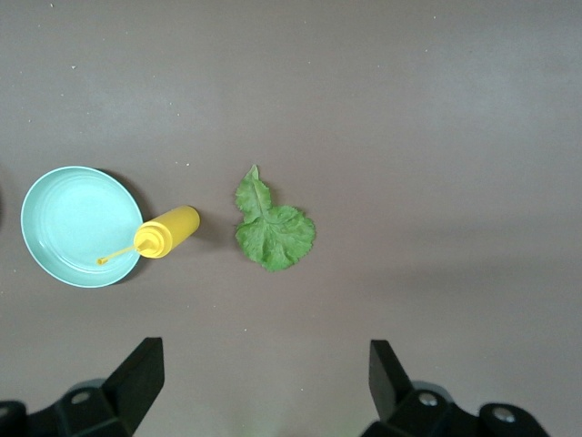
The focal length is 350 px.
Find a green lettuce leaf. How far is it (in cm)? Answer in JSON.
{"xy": [275, 236], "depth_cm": 56.6}
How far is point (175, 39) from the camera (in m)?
0.52
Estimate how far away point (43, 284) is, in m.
0.60
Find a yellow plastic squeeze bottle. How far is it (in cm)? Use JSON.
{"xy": [160, 234], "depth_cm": 42.2}
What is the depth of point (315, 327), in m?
0.60
